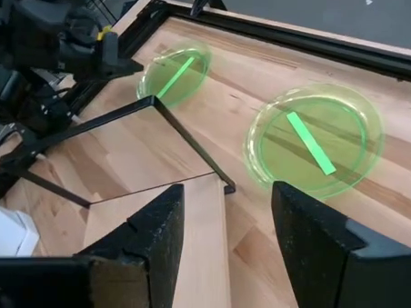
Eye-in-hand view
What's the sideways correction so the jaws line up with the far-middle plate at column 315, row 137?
12.5 cm right
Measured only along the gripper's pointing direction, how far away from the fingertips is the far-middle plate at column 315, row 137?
23.9 cm
